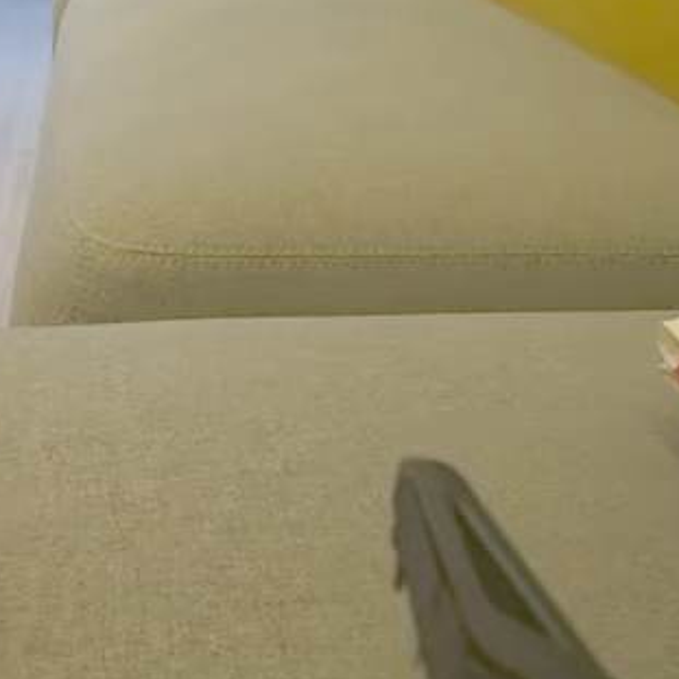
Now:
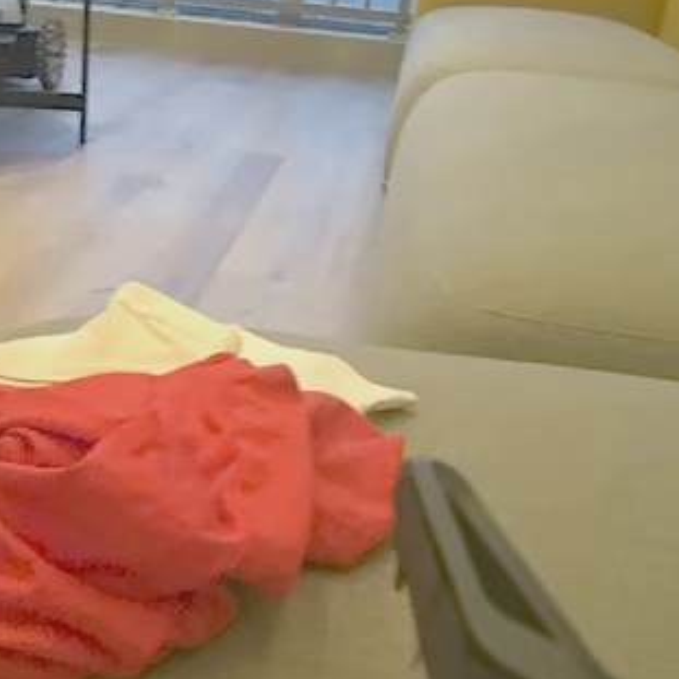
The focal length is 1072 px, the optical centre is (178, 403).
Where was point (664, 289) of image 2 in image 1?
[320, 194]
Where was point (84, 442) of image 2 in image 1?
out of view
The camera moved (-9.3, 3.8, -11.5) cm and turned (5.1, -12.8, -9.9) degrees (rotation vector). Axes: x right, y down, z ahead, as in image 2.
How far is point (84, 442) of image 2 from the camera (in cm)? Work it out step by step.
Match in image 1: out of view, so can't triangulate
Depth by eye ≈ 34.3 cm
